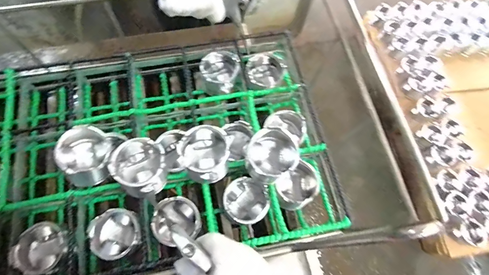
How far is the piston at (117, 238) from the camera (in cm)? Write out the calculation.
Edges: (87, 234), (141, 234)
Real size ≈ 10.8 cm
Size in pixels = 141 - 87 = 54 px
Focal length ≈ 290 px
Distance from the camera = focal length · real size / size in pixels = 290 · 10.8 / 54 = 58.0 cm
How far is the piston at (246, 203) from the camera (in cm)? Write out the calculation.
Edges: (245, 176), (245, 225)
Real size ≈ 10.3 cm
Size in pixels = 225 - 176 = 49 px
Distance from the camera = focal length · real size / size in pixels = 290 · 10.3 / 49 = 61.0 cm
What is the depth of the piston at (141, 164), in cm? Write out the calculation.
Edges: (138, 137), (138, 198)
Real size ≈ 11.3 cm
Size in pixels = 198 - 137 = 61 px
Distance from the camera = focal length · real size / size in pixels = 290 · 11.3 / 61 = 53.7 cm
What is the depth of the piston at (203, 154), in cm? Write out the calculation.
Edges: (203, 124), (203, 183)
Real size ≈ 11.3 cm
Size in pixels = 183 - 124 = 59 px
Distance from the camera = focal length · real size / size in pixels = 290 · 11.3 / 59 = 55.5 cm
